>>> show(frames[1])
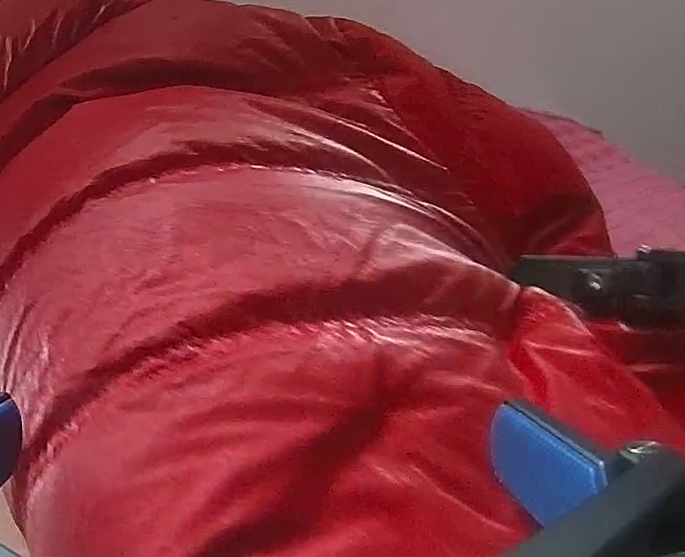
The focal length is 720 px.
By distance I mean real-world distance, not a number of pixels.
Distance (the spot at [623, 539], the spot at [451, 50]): 61.9 cm
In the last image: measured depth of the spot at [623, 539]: 8.0 cm
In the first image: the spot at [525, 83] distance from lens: 70.5 cm
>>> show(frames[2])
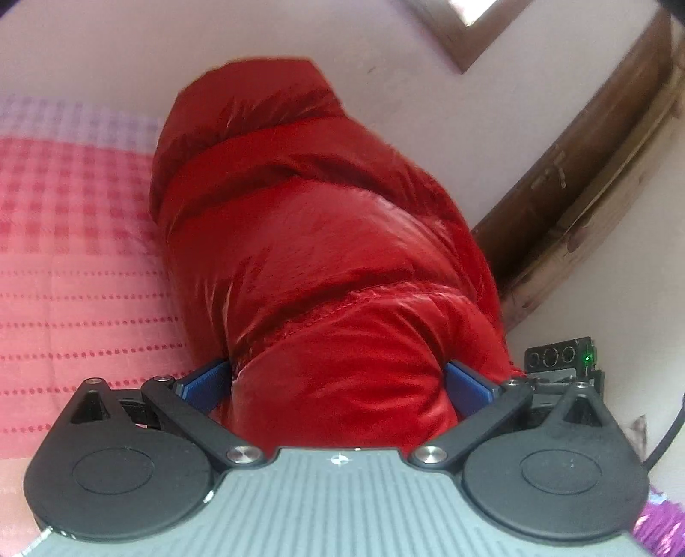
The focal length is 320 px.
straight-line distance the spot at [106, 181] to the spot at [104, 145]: 5.6 cm
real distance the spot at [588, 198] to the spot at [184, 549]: 156.5 cm
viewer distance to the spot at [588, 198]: 105.2 cm
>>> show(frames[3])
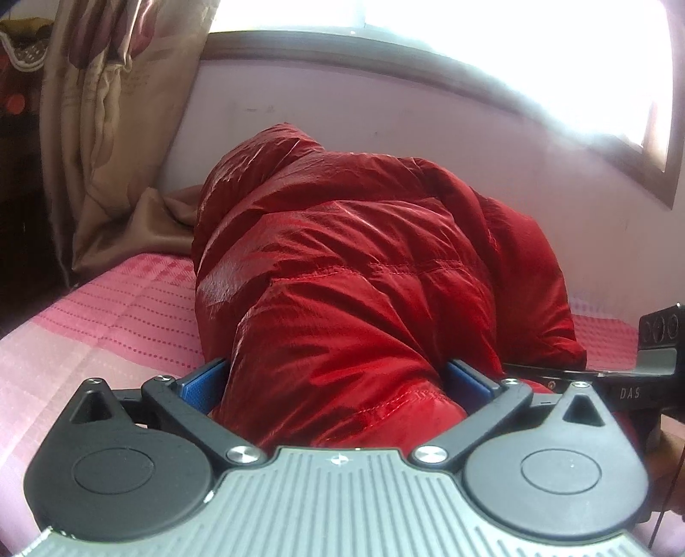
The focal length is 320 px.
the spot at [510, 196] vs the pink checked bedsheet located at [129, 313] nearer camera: the pink checked bedsheet located at [129, 313]
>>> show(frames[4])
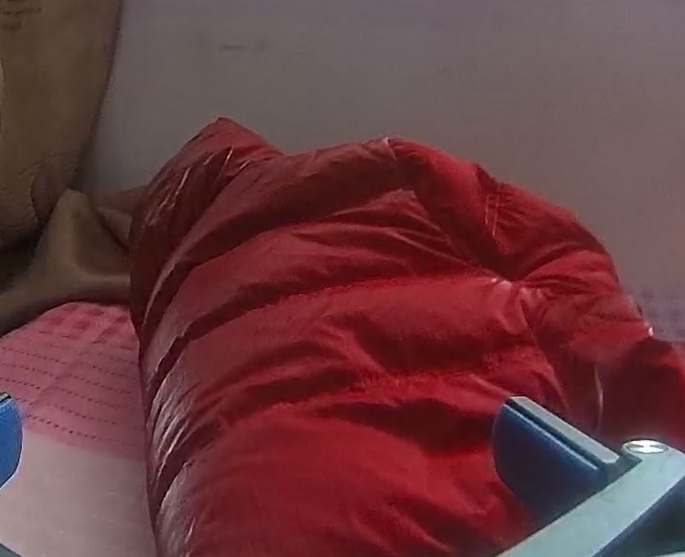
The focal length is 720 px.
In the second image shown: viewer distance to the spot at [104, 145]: 21.6 cm
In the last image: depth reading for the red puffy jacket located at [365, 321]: 29.7 cm
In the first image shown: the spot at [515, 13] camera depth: 66.2 cm
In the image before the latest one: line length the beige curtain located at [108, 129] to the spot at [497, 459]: 76.7 cm
